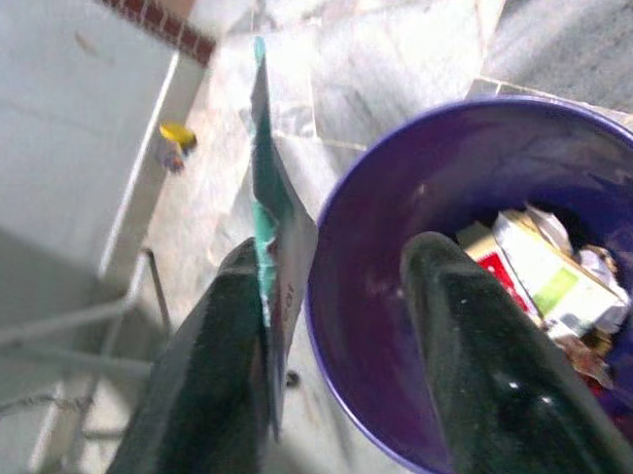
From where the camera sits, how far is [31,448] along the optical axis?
1113 millimetres

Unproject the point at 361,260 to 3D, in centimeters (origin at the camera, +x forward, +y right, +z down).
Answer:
(43.0, 4.7, 2.4)

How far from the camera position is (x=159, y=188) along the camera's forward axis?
3.654 feet

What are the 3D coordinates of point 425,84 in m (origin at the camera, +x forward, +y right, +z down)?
(0.708, 0.188, -0.263)

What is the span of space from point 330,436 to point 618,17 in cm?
75.5

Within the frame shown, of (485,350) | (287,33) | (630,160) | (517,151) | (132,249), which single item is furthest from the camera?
(132,249)

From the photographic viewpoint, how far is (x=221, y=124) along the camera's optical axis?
1.004 metres

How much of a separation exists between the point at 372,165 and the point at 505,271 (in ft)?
0.655

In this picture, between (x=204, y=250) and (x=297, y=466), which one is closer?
(x=297, y=466)

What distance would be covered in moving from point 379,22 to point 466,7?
16.7cm

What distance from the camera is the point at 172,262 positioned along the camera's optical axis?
1.038 meters

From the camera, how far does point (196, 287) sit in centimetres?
96.6

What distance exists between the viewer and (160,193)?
1120mm

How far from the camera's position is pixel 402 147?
373 mm

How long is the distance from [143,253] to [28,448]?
595 millimetres

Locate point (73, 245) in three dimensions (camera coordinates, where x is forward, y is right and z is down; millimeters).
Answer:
(1033, -607, 20)

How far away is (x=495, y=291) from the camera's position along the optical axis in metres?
0.070

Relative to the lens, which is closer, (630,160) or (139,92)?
(630,160)

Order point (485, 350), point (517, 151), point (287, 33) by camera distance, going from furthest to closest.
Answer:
point (287, 33) > point (517, 151) > point (485, 350)

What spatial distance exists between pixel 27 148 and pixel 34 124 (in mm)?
54

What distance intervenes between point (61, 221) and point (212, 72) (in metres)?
0.527

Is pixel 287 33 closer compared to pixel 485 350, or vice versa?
pixel 485 350

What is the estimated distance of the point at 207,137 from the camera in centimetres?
103.1
